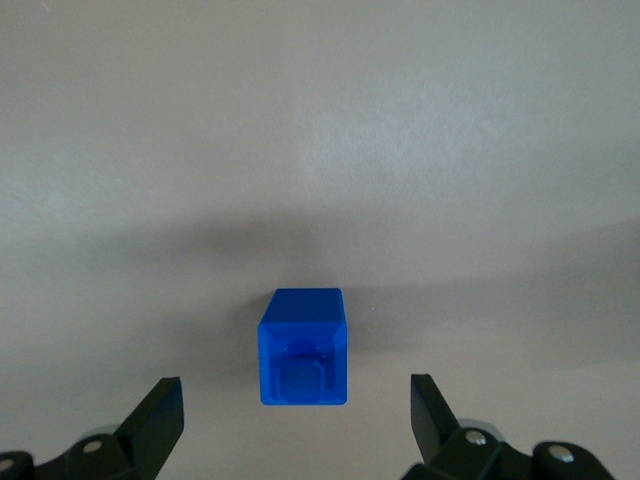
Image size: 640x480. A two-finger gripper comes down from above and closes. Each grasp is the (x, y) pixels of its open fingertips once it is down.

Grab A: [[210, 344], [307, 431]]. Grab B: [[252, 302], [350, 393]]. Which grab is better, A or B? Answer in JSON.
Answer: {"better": "B", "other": "slips"}

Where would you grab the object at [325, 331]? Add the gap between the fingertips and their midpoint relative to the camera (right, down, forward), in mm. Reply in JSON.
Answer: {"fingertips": [[245, 346], [363, 344]], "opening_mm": 67, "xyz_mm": [-11, 60, 220]}

